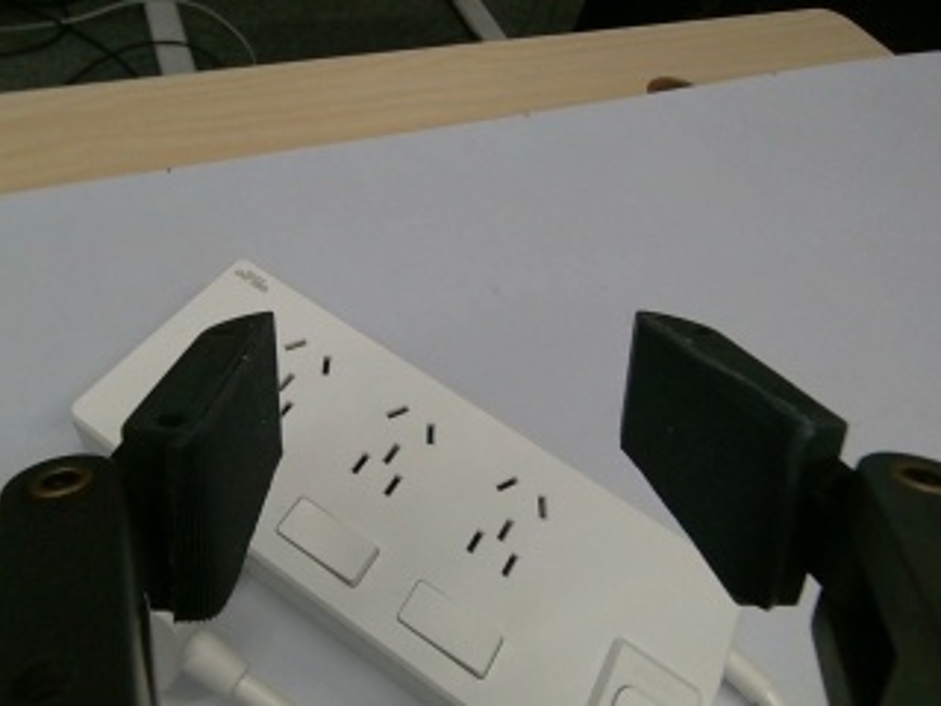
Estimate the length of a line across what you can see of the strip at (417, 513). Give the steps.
Physical size ≈ 8.2 cm
Opposite edges: (345, 627), (480, 414)
Size in pixels = √((480 - 345)² + (627 - 414)²) = 252 px
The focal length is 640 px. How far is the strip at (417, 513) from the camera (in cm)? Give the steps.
Depth = focal length · physical size / size in pixels = 640 · 8.2 / 252 = 20.8 cm
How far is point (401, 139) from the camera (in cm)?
33.2
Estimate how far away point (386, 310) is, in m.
0.27
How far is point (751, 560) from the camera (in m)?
0.08
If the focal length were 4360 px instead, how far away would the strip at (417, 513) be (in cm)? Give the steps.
Depth = focal length · physical size / size in pixels = 4360 · 8.2 / 252 = 141.9 cm
